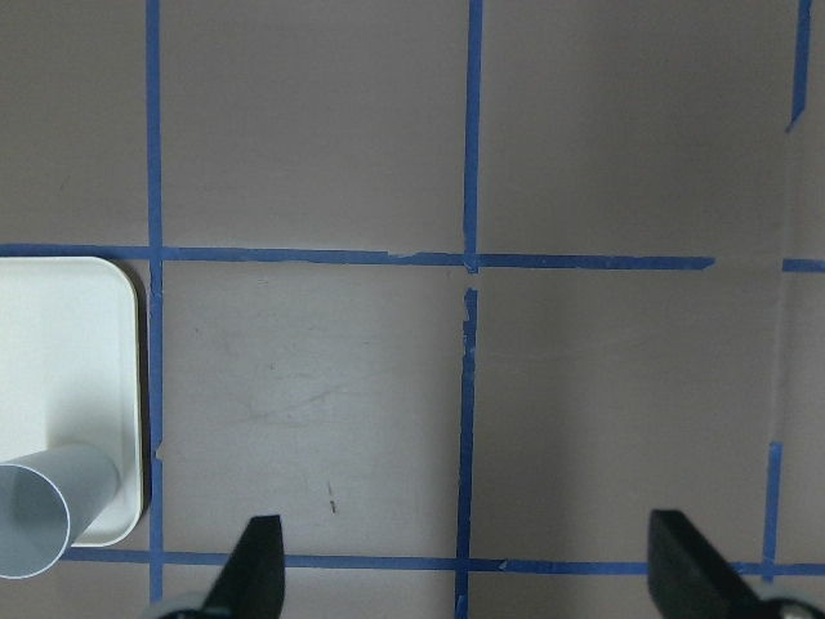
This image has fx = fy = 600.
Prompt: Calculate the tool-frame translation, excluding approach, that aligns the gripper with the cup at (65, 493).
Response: It's 24 cm to the left and 9 cm down.

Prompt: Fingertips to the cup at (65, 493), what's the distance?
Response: My estimate: 34 cm.

